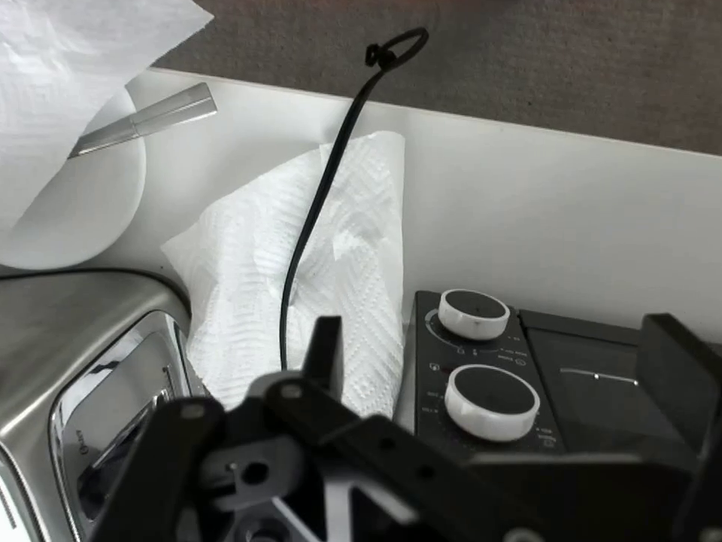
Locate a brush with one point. The camera can't see the brush from here.
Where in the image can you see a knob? (492, 403)
